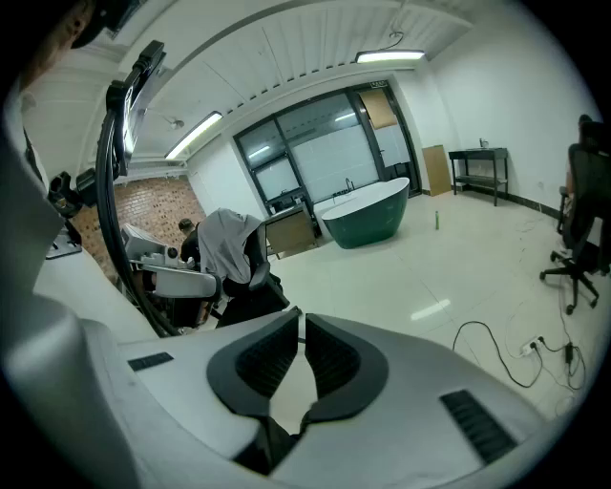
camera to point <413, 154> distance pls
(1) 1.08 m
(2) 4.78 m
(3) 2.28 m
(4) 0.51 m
(3) 2.28 m
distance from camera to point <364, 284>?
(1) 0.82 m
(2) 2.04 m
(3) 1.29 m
(3) 1.29 m
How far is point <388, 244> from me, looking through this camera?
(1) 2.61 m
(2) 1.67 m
(2) 1.67 m
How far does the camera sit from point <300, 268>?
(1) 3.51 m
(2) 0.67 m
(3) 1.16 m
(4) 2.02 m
(4) 2.02 m
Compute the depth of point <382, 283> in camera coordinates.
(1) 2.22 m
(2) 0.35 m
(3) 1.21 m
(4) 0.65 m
(3) 1.21 m
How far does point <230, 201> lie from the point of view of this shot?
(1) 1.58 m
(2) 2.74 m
(2) 2.74 m
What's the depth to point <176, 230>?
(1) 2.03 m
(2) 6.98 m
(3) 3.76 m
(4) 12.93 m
(1) 2.03 m
